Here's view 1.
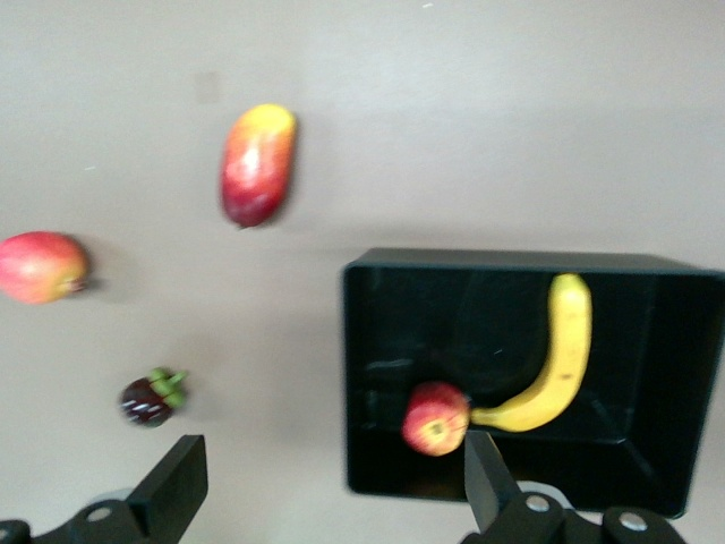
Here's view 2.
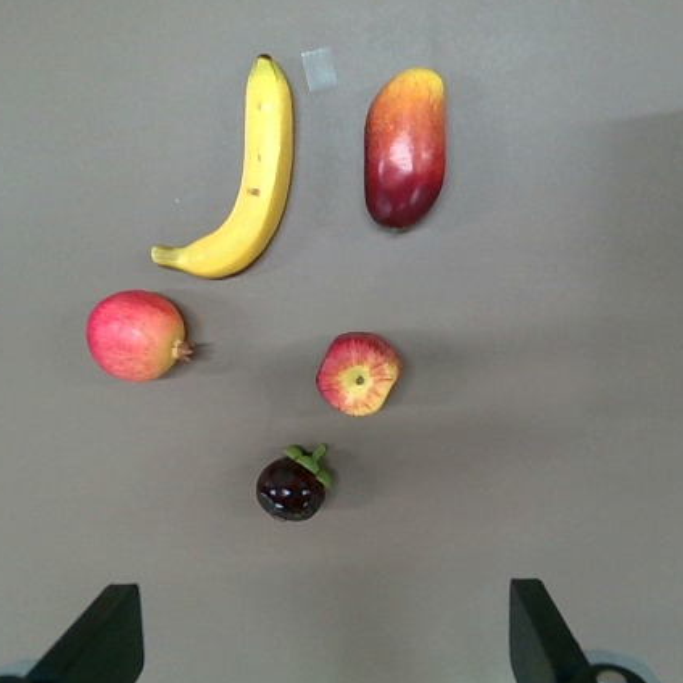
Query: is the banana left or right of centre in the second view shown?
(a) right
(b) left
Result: (b)
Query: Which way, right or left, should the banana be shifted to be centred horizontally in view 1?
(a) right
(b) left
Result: (b)
